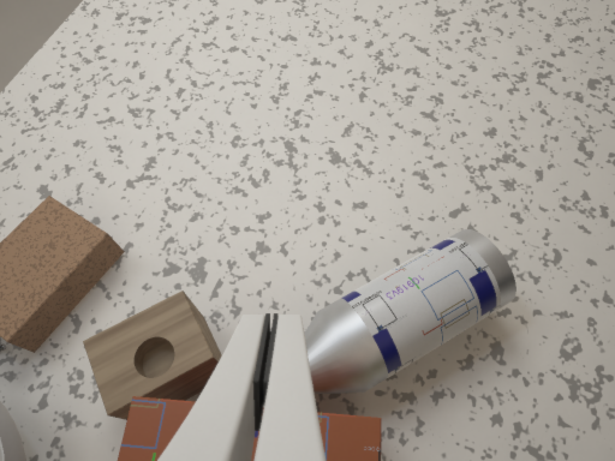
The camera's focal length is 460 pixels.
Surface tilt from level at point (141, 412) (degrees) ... 0
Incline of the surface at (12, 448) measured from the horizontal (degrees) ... 85
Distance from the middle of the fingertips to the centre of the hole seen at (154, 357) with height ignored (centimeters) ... 10.3
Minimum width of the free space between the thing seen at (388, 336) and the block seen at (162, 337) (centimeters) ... 2.9
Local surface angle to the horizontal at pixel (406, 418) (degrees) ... 0
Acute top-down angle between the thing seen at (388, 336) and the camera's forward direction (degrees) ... 63
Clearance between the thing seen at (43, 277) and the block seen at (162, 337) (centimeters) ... 6.6
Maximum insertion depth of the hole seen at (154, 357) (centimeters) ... 1.7
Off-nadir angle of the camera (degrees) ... 27
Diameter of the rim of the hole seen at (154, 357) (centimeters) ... 2.8
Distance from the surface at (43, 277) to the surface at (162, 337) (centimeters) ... 13.1
